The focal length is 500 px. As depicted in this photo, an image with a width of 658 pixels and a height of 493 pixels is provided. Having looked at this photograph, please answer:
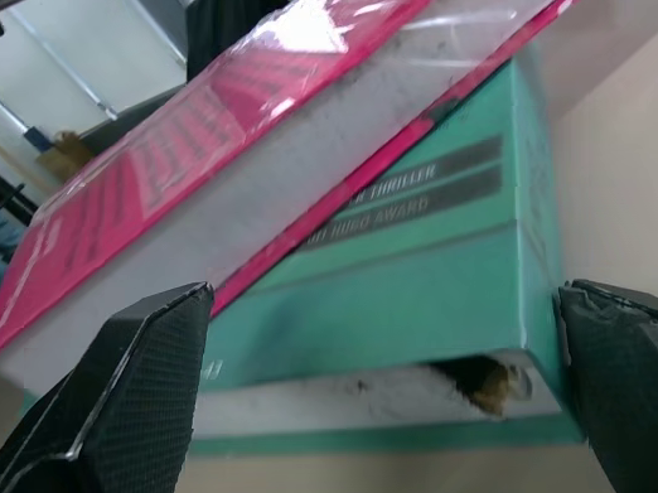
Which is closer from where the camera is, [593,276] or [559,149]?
[593,276]

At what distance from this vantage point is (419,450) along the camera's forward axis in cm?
10.7

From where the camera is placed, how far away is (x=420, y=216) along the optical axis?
11.9 cm

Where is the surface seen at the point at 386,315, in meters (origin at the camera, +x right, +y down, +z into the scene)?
(0.011, 0.014, 0.099)

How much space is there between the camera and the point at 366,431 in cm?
11.4

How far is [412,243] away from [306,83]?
50mm

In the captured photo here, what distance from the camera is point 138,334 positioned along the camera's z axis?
0.072m

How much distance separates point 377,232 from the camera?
0.411ft

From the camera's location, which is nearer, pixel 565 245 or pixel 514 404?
pixel 514 404

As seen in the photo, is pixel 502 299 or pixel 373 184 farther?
pixel 373 184

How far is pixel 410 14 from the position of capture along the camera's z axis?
0.401ft

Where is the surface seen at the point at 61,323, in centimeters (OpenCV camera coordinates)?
(-6.8, 1.9, 12.6)

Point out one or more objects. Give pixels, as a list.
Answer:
- pink cover (197,134)

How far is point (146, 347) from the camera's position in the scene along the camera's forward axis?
72mm

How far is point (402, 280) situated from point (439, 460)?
1.49 inches

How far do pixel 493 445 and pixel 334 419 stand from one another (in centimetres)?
3.5

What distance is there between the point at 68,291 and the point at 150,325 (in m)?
0.061

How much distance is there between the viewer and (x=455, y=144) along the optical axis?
13.0 cm
